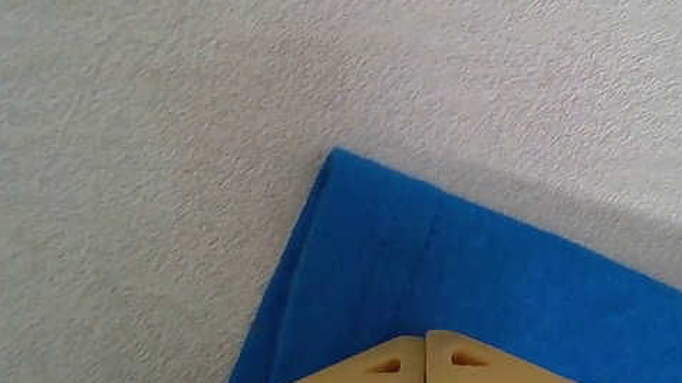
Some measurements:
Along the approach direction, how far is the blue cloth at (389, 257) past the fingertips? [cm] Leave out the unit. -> 0.8
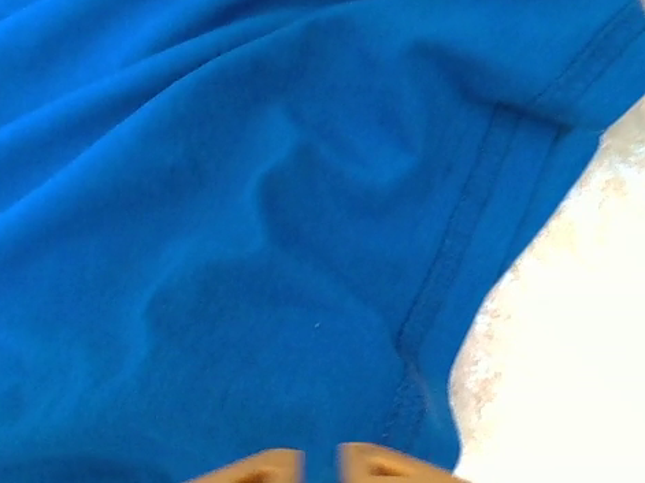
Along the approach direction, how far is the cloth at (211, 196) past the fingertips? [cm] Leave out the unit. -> 9.3
